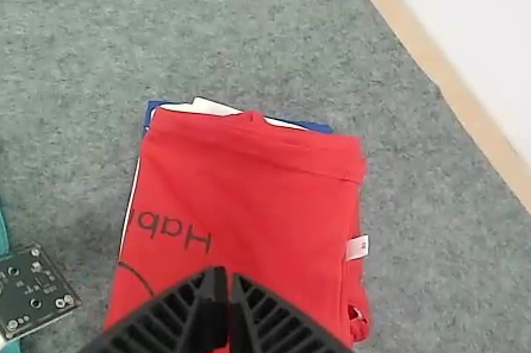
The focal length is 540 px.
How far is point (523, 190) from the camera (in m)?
0.49
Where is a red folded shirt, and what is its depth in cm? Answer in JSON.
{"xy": [236, 219], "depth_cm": 34.9}
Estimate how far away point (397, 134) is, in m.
0.48
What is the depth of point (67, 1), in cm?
44.6
